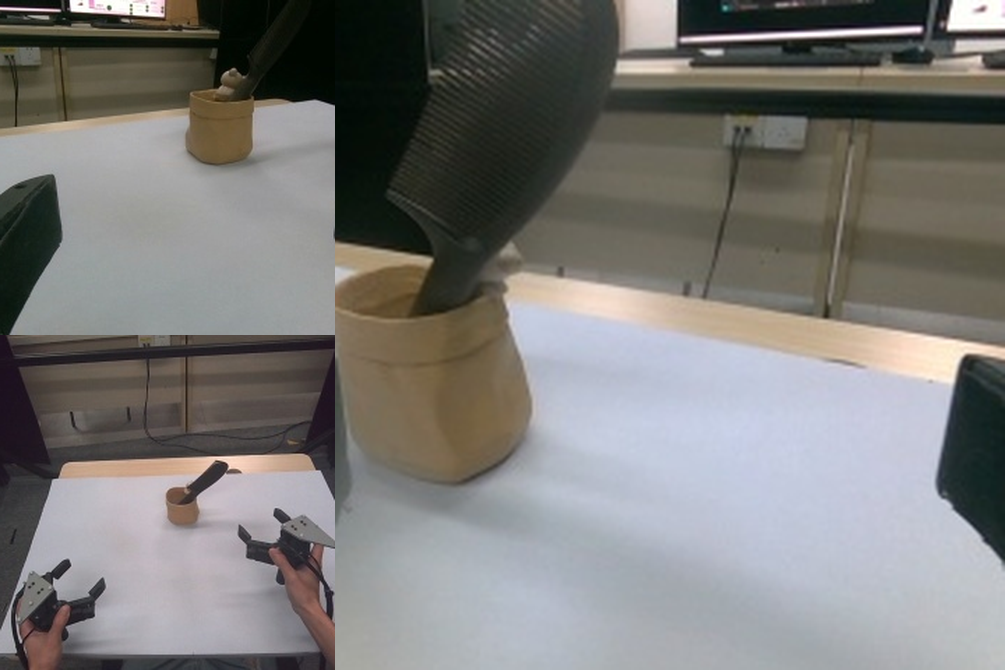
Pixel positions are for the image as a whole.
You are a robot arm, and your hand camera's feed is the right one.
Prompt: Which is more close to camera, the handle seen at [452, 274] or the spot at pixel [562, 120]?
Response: the spot at pixel [562, 120]

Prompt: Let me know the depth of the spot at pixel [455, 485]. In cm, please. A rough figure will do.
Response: 26 cm

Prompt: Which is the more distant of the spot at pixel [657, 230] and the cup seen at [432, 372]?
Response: the spot at pixel [657, 230]

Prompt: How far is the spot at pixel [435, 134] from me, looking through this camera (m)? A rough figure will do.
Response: 0.20 m

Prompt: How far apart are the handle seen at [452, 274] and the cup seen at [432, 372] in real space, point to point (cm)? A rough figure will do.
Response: 4 cm

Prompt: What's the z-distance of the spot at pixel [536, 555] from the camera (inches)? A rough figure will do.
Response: 9 in

